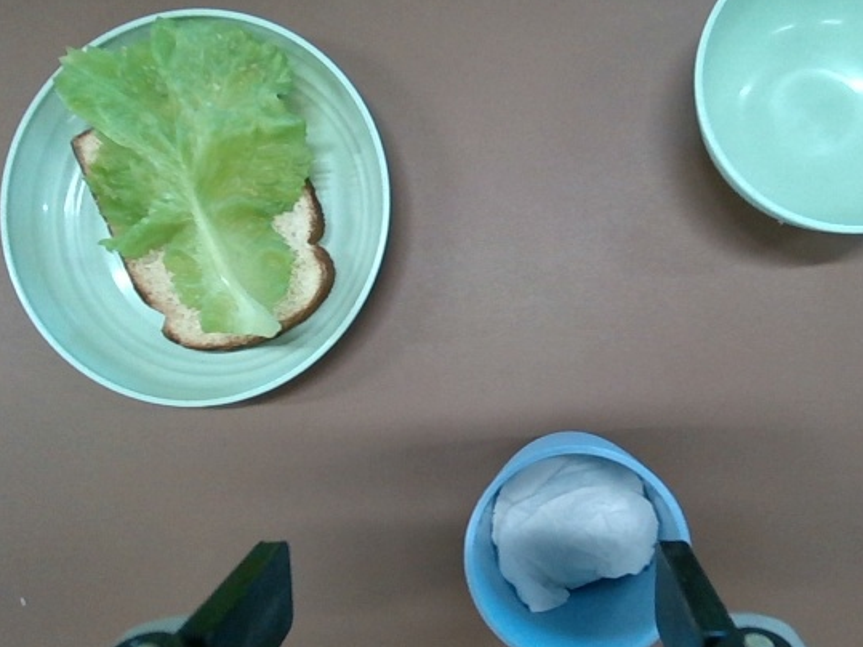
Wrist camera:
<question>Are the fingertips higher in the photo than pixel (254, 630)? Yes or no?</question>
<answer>Yes.</answer>
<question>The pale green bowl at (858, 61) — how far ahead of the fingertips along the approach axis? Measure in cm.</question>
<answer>15.1 cm forward.</answer>
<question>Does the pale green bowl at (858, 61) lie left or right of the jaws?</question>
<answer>From what I can see, right.</answer>
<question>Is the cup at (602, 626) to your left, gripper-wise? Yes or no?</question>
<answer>No.</answer>
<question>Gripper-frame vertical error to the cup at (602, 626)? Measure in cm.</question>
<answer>The gripper should go 5.9 cm down.</answer>
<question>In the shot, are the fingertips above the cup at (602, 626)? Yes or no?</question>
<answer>Yes.</answer>
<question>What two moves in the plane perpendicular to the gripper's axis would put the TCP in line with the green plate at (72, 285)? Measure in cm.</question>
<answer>It's 21.9 cm left and 6.6 cm up.</answer>
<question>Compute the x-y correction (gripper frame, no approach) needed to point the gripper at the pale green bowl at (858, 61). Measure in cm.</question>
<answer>It's 17.7 cm right and 17.6 cm up.</answer>
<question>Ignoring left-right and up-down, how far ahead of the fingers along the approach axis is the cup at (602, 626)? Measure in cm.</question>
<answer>6.4 cm from the fingertips.</answer>
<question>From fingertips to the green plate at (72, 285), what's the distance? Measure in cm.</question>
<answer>I'd put it at 28.0 cm.</answer>
